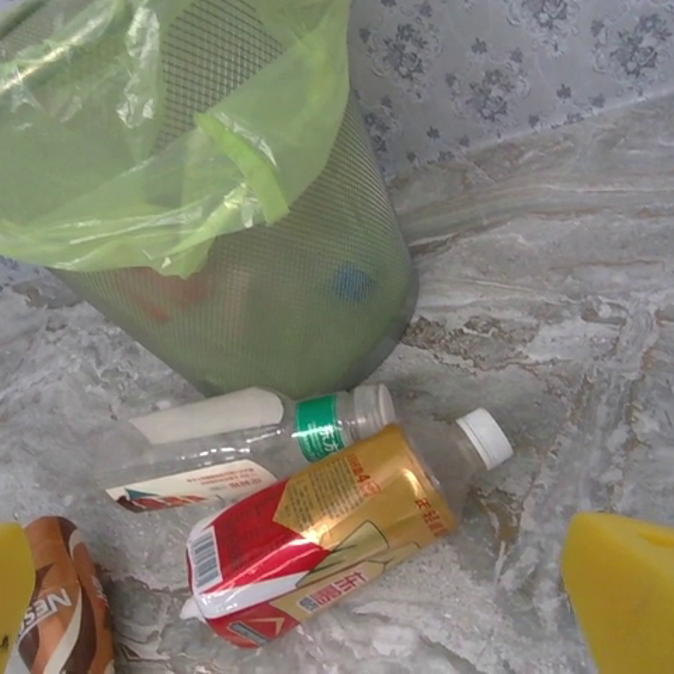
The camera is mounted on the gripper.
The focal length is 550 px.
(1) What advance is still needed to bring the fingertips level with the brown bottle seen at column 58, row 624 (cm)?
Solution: Approximately 15.4 centimetres.
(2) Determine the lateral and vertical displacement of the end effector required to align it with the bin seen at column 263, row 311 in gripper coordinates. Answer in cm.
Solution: 1.7 centimetres left, 5.3 centimetres down.
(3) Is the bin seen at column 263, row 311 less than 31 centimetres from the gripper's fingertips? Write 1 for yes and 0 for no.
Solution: 1
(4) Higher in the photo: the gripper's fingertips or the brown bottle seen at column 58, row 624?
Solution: The gripper's fingertips.
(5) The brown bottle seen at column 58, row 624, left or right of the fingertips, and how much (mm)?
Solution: 141 millimetres left.
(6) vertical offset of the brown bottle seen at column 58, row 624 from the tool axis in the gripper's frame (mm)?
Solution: 224 millimetres down.
